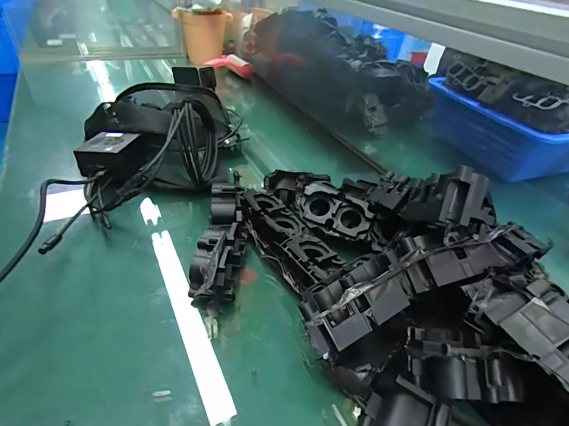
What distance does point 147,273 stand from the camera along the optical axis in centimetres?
40.0

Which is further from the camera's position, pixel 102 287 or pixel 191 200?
pixel 191 200

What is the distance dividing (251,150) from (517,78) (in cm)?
91.9

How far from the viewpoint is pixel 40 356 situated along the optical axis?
1.026 feet

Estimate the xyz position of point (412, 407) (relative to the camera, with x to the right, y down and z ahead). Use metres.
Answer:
(0.104, 0.160, 0.273)

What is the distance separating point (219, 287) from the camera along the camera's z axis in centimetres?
35.9

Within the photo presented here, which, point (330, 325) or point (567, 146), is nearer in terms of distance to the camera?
point (330, 325)

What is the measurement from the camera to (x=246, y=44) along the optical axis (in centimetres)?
106.6

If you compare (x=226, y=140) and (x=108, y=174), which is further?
(x=226, y=140)

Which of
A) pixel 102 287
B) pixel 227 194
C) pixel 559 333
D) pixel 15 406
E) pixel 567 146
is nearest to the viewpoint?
pixel 559 333

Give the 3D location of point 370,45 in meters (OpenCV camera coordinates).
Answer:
(0.289, -0.561, 1.116)

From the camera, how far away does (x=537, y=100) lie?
54.5cm

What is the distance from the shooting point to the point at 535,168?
62.3 centimetres

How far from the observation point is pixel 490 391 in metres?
0.26

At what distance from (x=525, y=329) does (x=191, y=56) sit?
1204 mm

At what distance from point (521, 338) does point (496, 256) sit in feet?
0.29

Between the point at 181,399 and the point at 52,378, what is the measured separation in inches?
4.67

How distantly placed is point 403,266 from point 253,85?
0.88 m

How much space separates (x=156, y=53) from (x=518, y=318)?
114.0 cm

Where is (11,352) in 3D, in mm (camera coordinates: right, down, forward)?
(-256, 131, 314)

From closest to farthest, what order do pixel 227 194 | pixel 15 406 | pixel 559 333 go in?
pixel 559 333
pixel 15 406
pixel 227 194

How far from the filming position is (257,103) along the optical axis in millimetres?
1122

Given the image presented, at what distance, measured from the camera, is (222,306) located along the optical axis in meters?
0.37
